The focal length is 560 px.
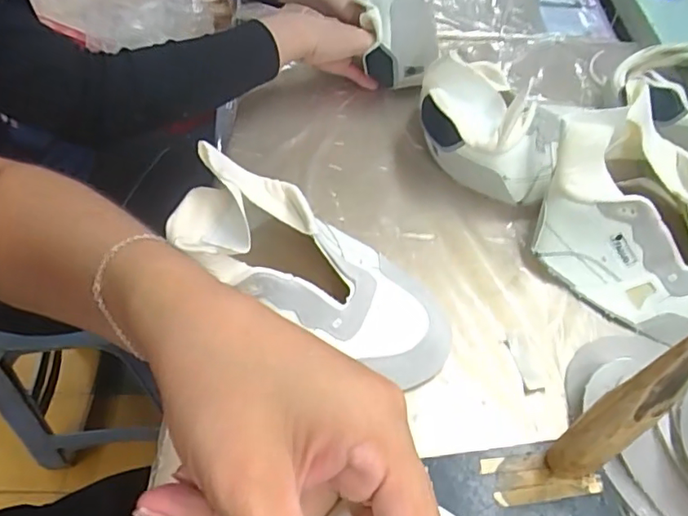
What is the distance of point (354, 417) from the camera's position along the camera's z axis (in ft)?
0.515

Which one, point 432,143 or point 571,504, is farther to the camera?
point 432,143

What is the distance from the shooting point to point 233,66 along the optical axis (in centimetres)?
54.2

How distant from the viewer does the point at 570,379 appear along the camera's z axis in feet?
1.457

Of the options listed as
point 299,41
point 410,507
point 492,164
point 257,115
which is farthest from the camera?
point 257,115

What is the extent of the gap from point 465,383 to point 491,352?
0.128ft

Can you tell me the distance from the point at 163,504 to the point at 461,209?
438 millimetres

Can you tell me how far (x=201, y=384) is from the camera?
0.165 meters

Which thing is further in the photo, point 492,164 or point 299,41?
point 299,41

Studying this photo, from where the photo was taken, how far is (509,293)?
1.632 ft

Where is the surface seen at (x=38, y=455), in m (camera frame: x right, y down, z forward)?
(-0.543, 0.351, 0.998)

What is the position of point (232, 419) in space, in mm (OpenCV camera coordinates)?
(-32, 46, 159)

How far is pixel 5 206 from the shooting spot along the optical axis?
0.945ft

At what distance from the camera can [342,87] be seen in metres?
0.671

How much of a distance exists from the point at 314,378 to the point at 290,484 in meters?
0.030

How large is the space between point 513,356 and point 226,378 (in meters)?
0.348

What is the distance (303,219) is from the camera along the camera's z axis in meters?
0.448

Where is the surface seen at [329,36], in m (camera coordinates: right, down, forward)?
(-0.016, -0.240, 0.602)

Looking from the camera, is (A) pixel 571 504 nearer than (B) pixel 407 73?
Yes

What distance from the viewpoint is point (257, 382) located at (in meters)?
0.163

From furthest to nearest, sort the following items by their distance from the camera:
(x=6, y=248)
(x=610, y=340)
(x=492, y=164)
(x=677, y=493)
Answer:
(x=492, y=164) > (x=610, y=340) > (x=677, y=493) > (x=6, y=248)

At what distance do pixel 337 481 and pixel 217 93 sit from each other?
17.73 inches

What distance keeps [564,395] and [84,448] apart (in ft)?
2.926
